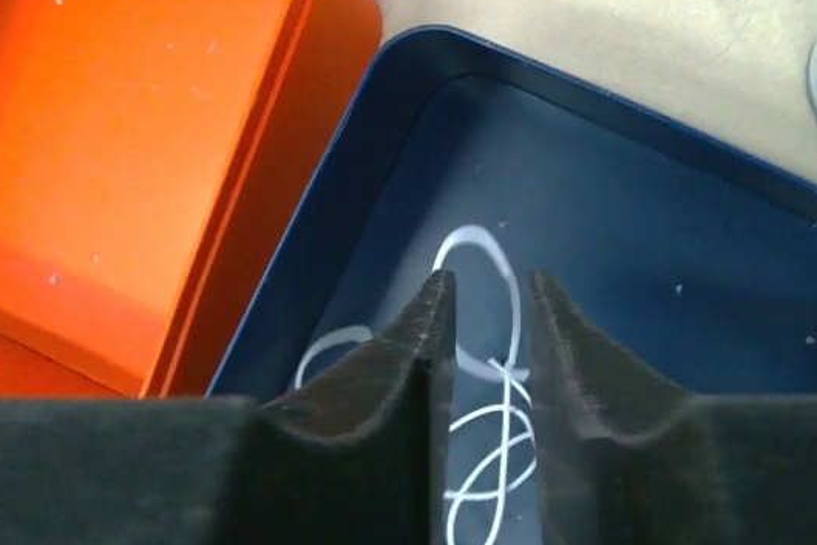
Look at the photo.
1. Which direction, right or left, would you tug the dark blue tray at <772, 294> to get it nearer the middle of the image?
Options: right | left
left
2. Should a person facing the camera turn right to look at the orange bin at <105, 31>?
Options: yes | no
yes
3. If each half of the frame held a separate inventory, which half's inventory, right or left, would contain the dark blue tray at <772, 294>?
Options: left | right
right
